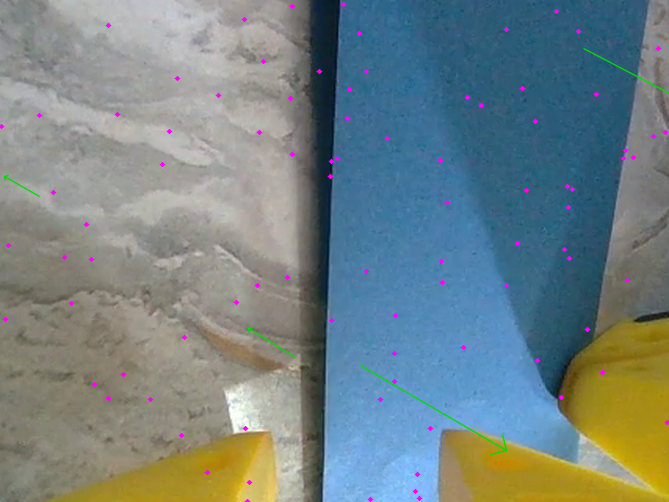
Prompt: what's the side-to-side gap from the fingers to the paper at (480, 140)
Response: Relative to the jaws, the side-to-side position of the paper at (480, 140) is 0.02 m right.

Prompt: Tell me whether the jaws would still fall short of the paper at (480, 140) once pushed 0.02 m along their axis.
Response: Yes

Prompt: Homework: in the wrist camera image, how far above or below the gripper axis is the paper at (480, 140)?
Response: Relative to where the jaws point in the wrist view, the paper at (480, 140) is 0.04 m up.

